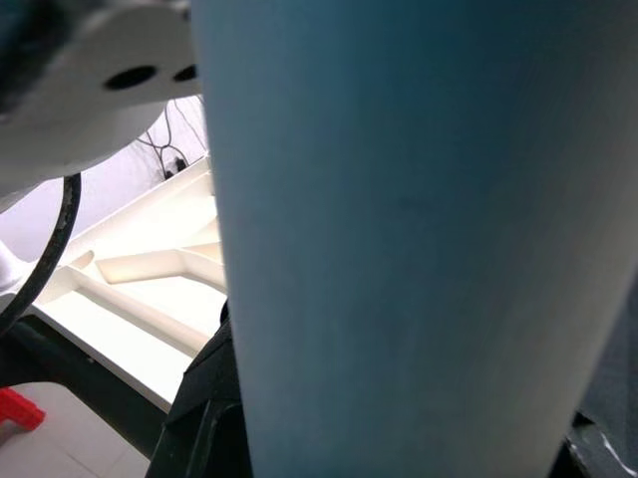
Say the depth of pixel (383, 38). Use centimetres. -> 3.9
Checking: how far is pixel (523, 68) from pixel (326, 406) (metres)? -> 0.049
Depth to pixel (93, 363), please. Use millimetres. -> 385
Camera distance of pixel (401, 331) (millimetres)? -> 50
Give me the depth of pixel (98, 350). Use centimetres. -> 38.4
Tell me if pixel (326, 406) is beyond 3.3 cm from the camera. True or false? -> true
